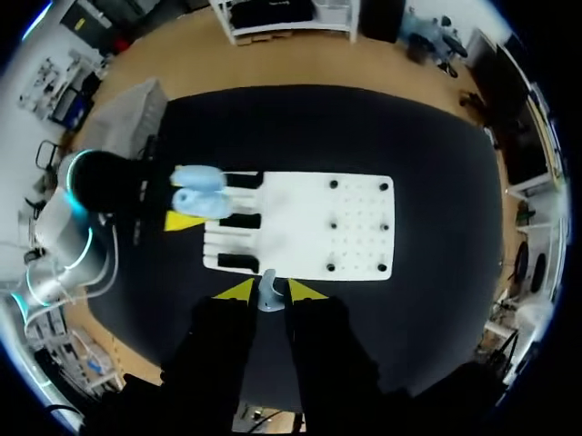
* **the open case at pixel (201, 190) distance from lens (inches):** 5.9
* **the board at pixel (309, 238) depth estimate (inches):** 10.7
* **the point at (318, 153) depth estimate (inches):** 11.4
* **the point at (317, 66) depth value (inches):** 44.9
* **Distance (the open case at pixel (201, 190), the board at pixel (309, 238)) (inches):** 6.8
